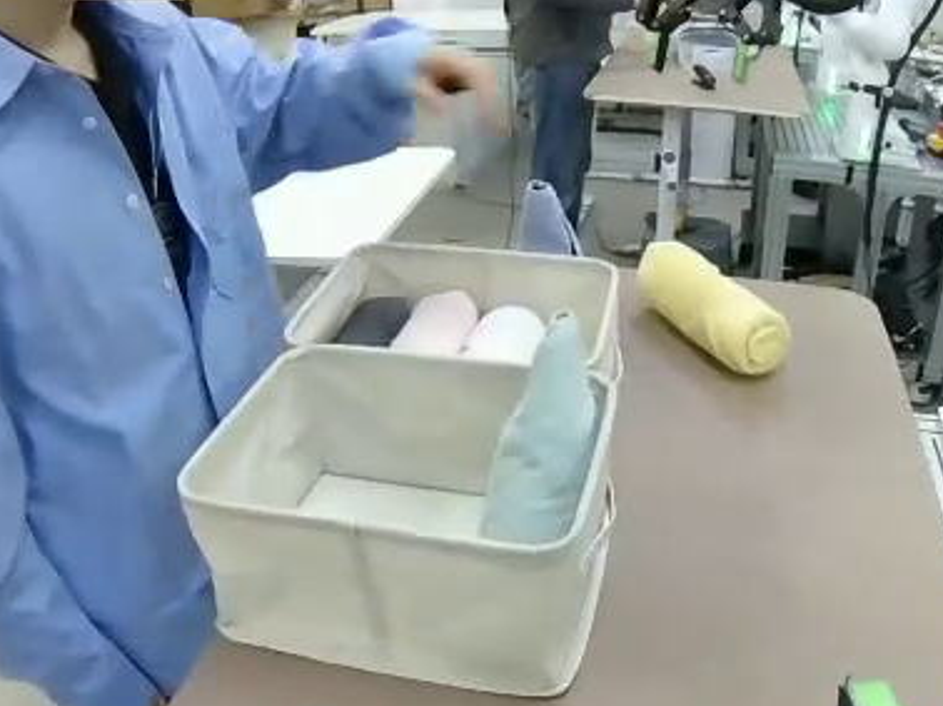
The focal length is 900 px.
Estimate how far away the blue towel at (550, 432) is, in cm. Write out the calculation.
Real span ≈ 6.5 cm
Edges: (507, 421), (594, 443)
Apparent span = sqrt((594 - 507)^2 + (443 - 421)^2) = 90 px
Distance from the camera = focal length * real span / apparent span = 900 * 6.5 / 90 = 65.0 cm
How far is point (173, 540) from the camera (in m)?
0.715
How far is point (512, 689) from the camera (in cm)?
62.4
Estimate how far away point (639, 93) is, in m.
2.190
